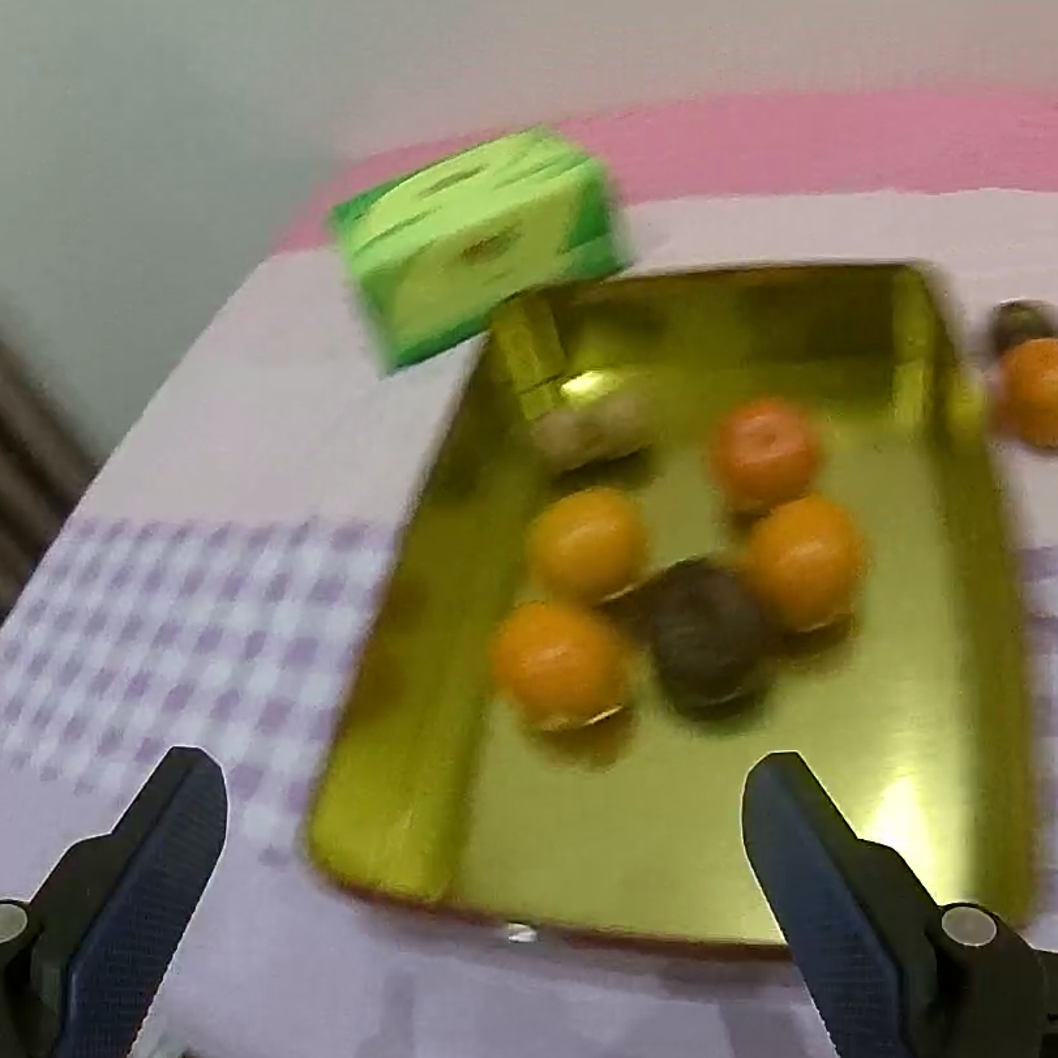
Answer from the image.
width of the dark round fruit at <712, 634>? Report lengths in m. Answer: 0.035 m
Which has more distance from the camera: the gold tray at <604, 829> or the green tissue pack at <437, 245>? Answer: the green tissue pack
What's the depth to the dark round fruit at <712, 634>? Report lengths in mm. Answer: 217 mm
